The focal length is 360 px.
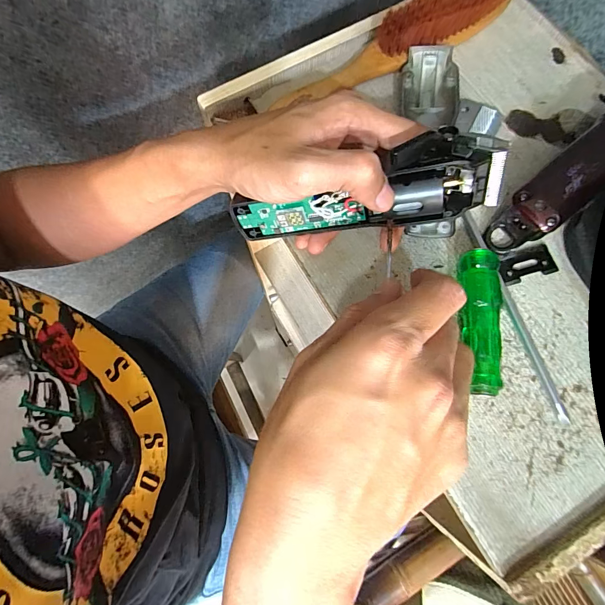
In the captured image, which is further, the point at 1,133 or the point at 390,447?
the point at 1,133

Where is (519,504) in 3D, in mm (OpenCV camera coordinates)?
(128, 119, 214)

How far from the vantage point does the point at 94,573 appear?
10.39 inches

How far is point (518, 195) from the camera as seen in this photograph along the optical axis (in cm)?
24.1

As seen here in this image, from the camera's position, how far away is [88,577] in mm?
253

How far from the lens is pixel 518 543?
20.7 cm

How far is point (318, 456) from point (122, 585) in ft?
0.894

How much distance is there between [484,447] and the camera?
0.734 ft

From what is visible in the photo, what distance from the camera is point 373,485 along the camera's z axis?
0.143 meters

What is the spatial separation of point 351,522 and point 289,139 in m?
0.189

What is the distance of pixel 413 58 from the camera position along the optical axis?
289 mm

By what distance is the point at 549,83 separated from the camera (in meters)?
0.299

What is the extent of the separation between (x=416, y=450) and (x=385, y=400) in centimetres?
2.5

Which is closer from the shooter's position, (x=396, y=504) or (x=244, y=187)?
(x=396, y=504)

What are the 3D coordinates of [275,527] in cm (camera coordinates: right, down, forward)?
(-1.0, 8.6, 13.9)

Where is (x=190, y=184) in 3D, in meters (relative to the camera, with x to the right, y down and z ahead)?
(-0.077, -0.081, 0.250)

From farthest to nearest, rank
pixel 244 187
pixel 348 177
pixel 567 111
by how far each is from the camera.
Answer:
pixel 567 111
pixel 244 187
pixel 348 177

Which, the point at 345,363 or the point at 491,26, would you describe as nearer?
the point at 345,363

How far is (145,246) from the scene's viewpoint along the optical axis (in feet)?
2.563

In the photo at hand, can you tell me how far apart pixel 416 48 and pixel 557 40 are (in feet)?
0.422

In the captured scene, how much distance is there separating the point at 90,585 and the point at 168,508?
9.5cm

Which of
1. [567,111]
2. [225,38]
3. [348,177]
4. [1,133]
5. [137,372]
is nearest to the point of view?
[348,177]
